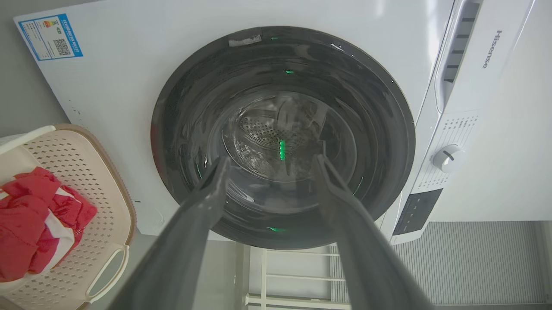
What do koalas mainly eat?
Koalas mainly eat eucalyptus leaves.
Which lies at the greater depth: the surface at (x=440, y=22) or the surface at (x=94, y=90)?
the surface at (x=94, y=90)
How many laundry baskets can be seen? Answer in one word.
One
What's the camera's distance to the basket at (x=86, y=180)? A rough figure will do. Spell it out.
forty-four centimetres
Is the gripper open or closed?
The gripper is open, with a gap between its two fingers.
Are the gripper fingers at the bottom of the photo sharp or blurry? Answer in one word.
Blurry
Distance of the basket at (x=86, y=180) relative to the surface at (x=440, y=22)? A rough figure will do. Spell it out.
seventy-one centimetres
